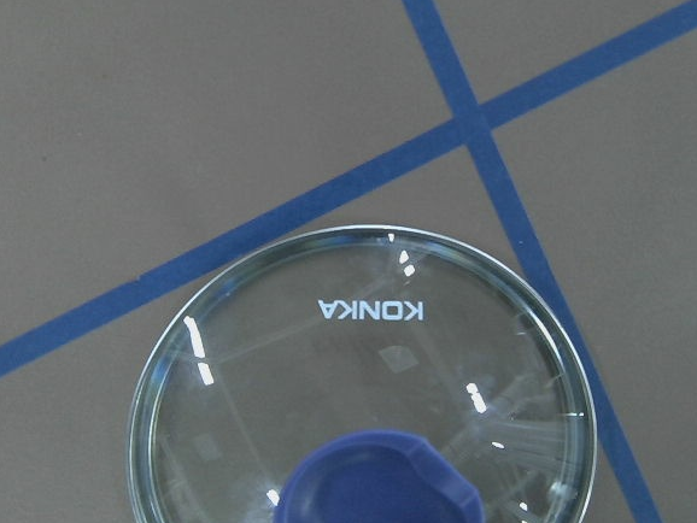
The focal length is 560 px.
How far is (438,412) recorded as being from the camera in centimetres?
21.6

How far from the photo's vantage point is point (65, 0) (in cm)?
19.2

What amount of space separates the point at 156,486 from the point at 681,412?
20.9 centimetres

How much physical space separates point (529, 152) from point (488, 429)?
10.7 centimetres

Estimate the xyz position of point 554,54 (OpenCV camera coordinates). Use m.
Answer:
(0.074, -0.074, 0.200)

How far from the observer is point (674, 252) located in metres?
0.211

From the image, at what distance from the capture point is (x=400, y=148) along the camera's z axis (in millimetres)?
202

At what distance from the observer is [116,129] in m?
0.198

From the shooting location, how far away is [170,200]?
202 millimetres

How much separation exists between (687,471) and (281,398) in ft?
0.550

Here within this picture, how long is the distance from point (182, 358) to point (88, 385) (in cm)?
3.6

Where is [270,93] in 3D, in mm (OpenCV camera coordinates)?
(-27, -59, 198)

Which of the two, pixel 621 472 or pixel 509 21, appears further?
pixel 621 472

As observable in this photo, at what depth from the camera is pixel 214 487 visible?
216 mm

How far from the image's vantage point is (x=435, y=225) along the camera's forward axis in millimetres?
206

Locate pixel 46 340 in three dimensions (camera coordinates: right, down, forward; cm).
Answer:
(-11.0, 2.9, 20.6)

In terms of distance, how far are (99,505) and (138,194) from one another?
0.120m

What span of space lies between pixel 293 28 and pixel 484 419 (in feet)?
0.528

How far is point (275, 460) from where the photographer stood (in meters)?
0.216
